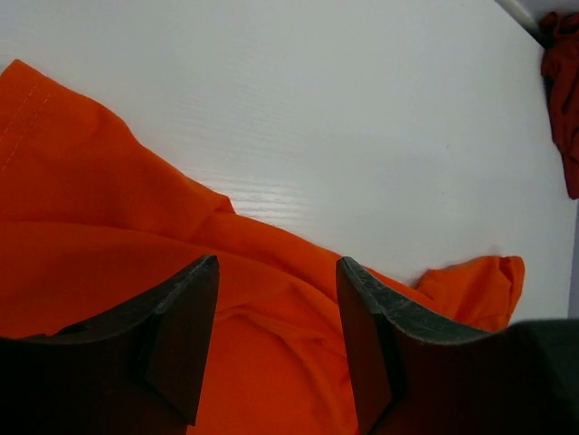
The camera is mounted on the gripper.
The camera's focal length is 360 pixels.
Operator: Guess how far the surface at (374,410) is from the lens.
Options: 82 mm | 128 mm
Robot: 82 mm
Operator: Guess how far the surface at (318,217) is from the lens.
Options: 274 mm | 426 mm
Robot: 274 mm
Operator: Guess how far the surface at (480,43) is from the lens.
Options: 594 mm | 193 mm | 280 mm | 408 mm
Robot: 408 mm
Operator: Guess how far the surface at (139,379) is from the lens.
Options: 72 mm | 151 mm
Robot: 72 mm
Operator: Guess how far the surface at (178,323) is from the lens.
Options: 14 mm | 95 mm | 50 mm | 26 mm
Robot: 95 mm
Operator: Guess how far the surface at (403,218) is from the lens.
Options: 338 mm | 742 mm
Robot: 338 mm
